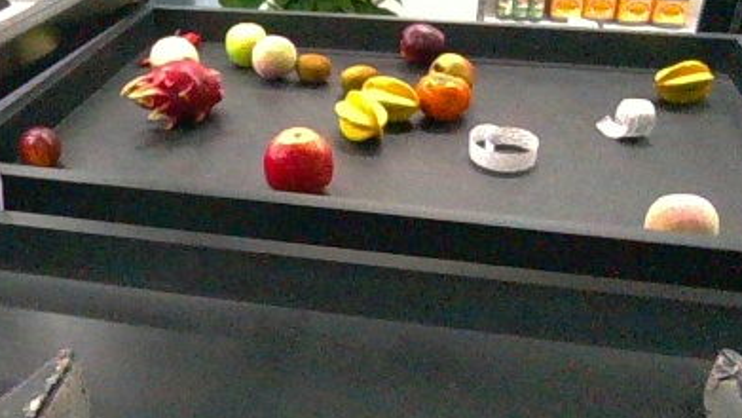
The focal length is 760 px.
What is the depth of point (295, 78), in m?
1.399
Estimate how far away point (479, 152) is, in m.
1.122
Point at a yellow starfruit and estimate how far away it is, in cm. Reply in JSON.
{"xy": [376, 111], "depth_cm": 116.6}
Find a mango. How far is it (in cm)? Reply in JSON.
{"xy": [684, 82], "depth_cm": 128.9}
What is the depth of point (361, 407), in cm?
69.2
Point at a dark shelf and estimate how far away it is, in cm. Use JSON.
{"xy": [547, 200], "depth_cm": 102.1}
